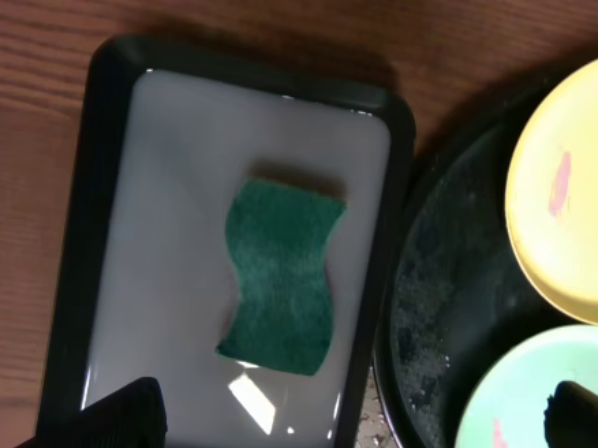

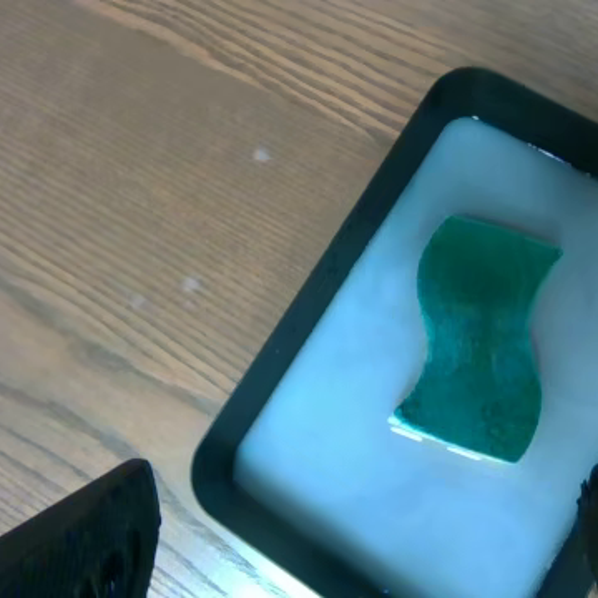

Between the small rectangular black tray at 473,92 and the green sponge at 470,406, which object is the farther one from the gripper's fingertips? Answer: the small rectangular black tray
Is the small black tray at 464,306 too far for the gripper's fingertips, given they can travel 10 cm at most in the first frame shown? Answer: yes
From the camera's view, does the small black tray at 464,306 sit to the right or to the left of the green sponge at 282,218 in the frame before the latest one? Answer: right
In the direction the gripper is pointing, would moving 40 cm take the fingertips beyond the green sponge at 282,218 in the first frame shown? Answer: yes
